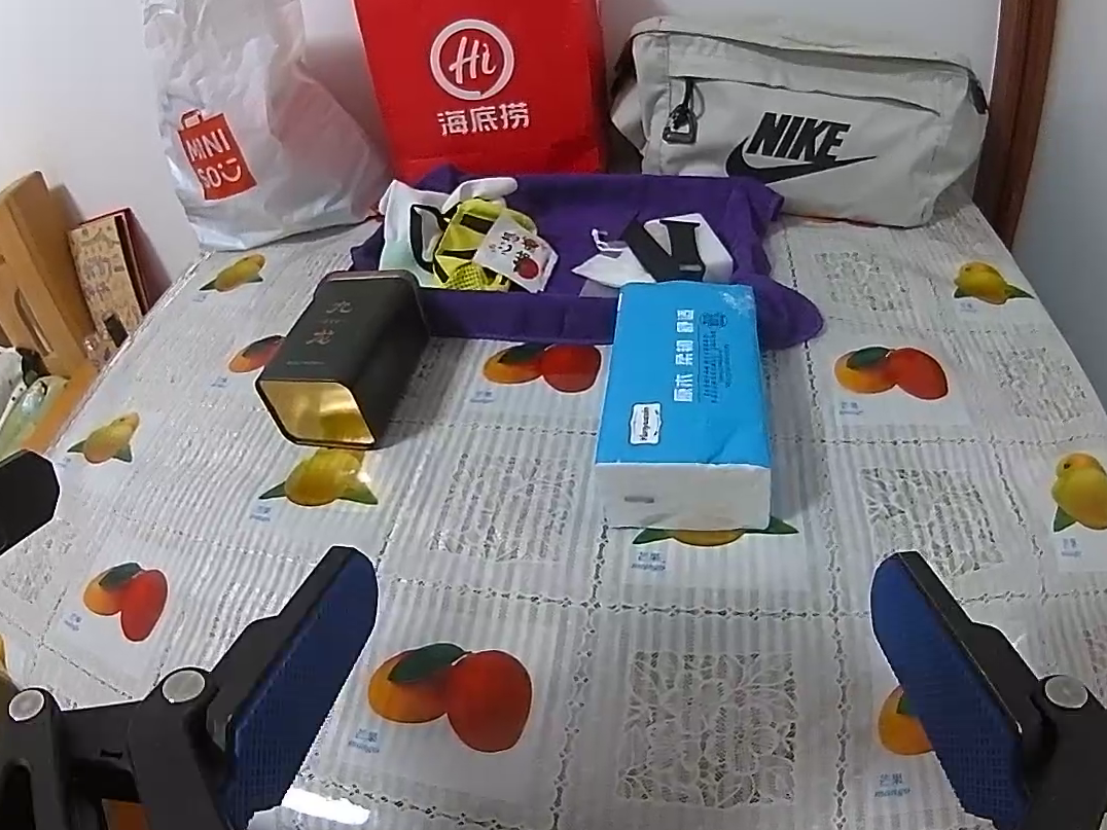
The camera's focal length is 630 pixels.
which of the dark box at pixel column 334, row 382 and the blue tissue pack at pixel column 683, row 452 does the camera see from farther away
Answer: The dark box.
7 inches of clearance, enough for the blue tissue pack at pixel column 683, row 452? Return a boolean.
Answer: True
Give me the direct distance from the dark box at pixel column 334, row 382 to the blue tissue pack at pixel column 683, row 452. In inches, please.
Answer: 8.3 inches.
